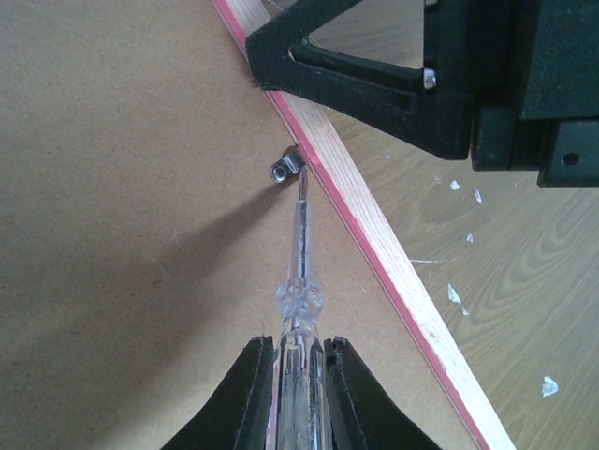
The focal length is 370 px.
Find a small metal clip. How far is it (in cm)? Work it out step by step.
Position in the image: (290, 164)
Edge pixels: (272, 178), (301, 157)
Span in the image = sqrt((301 - 272)**2 + (178 - 157)**2) = 36 px
Actual span ~ 1.5 cm
Distance from the camera = focal length * actual span / span in the image = 370 * 1.5 / 36 = 15.4 cm
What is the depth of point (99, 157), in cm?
12.0
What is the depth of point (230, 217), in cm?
14.0
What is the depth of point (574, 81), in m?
0.07
